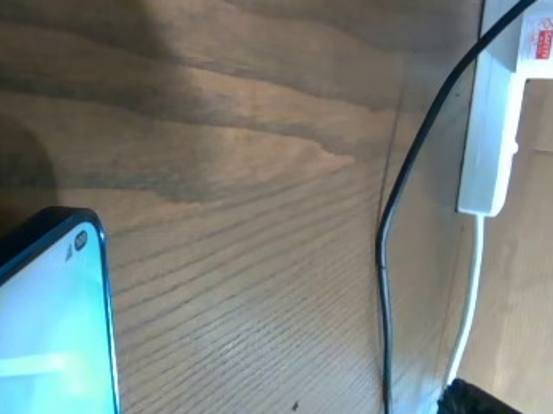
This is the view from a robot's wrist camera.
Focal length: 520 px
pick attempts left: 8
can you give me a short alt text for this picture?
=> phone and cables on a wooden surface
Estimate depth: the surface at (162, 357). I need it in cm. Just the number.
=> 13.5
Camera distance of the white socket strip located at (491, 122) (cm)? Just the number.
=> 38.1
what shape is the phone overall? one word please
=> rectangular
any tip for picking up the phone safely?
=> grip it gently by the edges
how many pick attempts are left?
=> there are 8 pick attempts left.
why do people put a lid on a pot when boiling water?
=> it keeps the heat in so the water boils faster.
